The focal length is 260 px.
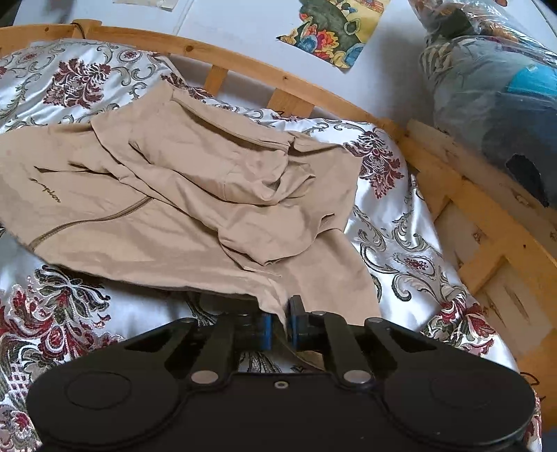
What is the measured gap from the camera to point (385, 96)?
2.274 ft

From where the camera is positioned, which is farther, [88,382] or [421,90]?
[421,90]

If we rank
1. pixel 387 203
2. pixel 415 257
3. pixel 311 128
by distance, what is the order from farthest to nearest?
1. pixel 311 128
2. pixel 387 203
3. pixel 415 257

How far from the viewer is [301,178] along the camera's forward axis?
41.8 centimetres

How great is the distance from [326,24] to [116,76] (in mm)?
598

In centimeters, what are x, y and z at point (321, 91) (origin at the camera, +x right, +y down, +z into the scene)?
(10.6, -41.4, 63.7)

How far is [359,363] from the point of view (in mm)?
62

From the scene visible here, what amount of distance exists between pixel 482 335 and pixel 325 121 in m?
0.608

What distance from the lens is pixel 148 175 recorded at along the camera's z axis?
1.016 feet

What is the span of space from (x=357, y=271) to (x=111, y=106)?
56.1 cm

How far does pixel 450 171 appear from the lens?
45.3cm

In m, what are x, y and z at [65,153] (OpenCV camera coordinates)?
(-0.316, -0.127, 0.268)

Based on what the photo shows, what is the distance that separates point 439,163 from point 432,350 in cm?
56.8

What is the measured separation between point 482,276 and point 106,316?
48.2cm

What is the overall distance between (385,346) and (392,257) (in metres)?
0.309

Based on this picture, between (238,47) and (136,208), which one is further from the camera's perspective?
(238,47)

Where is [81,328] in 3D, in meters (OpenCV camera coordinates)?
(-0.142, 0.062, 0.137)

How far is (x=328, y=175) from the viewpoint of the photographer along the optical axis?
17.68 inches

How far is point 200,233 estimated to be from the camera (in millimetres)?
277

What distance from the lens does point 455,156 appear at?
467 millimetres

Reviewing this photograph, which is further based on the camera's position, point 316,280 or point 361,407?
point 316,280

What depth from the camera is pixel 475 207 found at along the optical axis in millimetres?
377

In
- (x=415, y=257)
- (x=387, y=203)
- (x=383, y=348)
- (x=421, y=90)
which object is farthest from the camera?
(x=421, y=90)
